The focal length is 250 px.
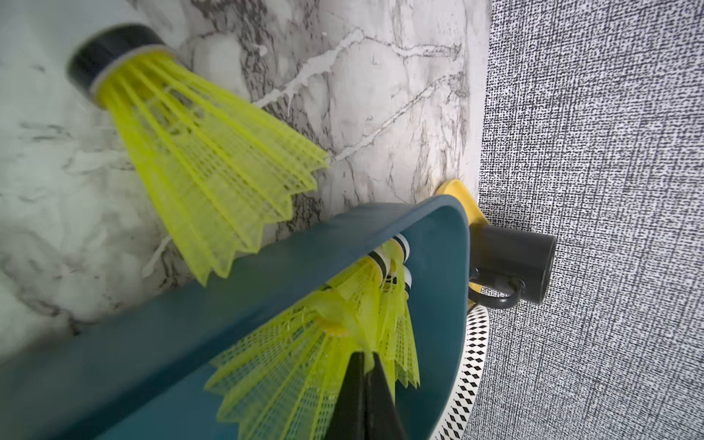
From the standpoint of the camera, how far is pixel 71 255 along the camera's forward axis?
80 millimetres

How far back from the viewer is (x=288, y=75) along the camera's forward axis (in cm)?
12.4

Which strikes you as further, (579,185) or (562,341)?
(562,341)

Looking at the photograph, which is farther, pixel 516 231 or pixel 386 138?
pixel 516 231

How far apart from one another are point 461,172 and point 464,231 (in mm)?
152

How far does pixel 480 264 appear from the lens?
31.2 cm

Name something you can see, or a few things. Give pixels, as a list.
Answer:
- neon yellow shuttlecock (304,365)

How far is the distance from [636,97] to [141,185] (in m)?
0.459

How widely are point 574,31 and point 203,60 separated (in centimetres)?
41.1

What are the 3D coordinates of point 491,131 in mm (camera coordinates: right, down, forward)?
(199, -130, 368)

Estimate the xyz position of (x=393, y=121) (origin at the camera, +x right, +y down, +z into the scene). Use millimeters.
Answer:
(27, -74, 189)

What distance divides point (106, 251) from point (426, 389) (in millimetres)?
204

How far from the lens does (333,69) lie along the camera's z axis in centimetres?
14.3

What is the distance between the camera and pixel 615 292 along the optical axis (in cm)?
33.3

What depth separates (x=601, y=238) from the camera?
33.3 centimetres

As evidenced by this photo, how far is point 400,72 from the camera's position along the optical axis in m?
0.186

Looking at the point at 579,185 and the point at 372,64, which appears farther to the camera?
the point at 579,185

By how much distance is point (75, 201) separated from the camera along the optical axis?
79 millimetres
